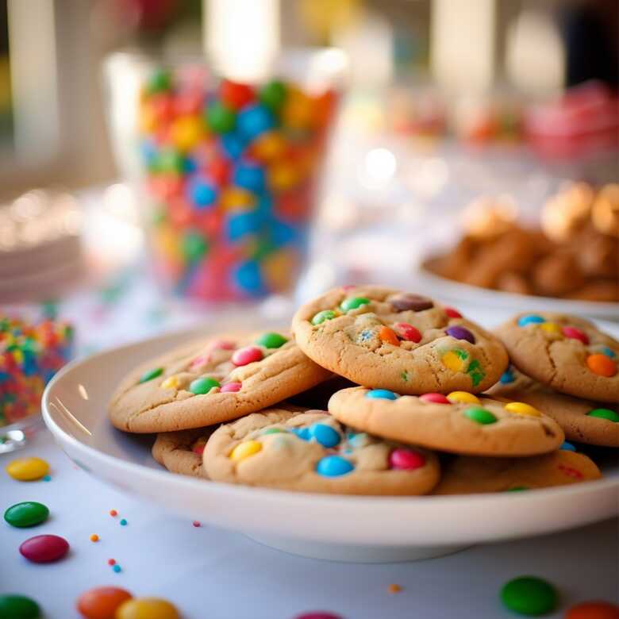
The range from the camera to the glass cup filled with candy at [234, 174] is 59.4 cm.
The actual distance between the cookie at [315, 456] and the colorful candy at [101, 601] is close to 6.4 cm.
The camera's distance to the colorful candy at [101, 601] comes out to 32.5 cm.
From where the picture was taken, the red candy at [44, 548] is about 35.1 cm away.
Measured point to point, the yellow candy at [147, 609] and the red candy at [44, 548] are 4.4 cm apart.
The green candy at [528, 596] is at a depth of 32.7 cm.
